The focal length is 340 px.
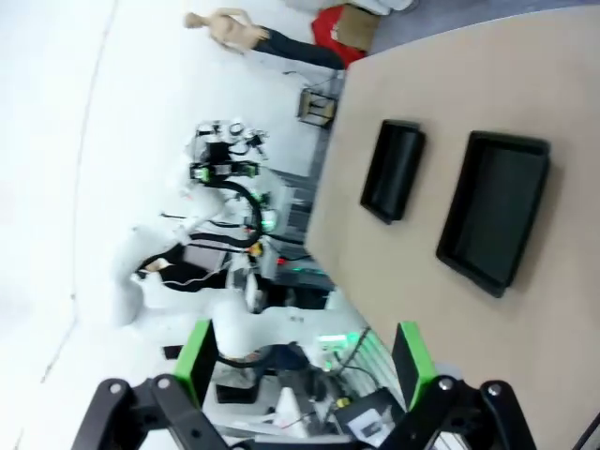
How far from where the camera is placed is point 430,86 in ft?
1.818

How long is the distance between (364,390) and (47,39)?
161.58 inches

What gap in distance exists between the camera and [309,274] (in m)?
2.333

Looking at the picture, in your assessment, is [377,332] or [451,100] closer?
[451,100]

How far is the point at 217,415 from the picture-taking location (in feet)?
9.005

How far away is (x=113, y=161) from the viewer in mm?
3064

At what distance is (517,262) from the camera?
326 millimetres

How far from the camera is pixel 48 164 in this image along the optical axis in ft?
9.258

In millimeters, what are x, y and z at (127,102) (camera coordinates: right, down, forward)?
(-1768, -1334, 2923)

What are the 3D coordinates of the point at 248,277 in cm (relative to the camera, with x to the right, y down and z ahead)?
(-35.3, 30.8, 227.8)

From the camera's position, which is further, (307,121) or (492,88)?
(307,121)

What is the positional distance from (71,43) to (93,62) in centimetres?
37.6

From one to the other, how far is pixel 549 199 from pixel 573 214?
39 mm

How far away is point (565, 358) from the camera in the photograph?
255 millimetres

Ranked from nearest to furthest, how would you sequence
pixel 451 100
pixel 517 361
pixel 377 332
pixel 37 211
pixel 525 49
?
pixel 517 361 → pixel 525 49 → pixel 451 100 → pixel 377 332 → pixel 37 211

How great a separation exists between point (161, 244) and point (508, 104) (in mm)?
821

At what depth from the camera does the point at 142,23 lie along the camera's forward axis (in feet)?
8.863

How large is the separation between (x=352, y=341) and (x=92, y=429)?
91.5 centimetres

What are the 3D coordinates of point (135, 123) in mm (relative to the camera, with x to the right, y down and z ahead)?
(-1687, -1128, 3020)

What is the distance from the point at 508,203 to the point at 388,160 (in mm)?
321

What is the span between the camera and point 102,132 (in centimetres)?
293.4

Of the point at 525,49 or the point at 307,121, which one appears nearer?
the point at 525,49

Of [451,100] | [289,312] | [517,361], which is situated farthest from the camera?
[289,312]
